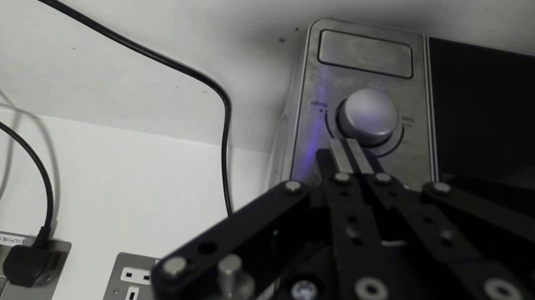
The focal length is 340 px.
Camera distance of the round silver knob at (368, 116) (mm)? 183 mm
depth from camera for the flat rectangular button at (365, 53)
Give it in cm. 21.4 cm
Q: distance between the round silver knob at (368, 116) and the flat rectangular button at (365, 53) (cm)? 5.1 cm
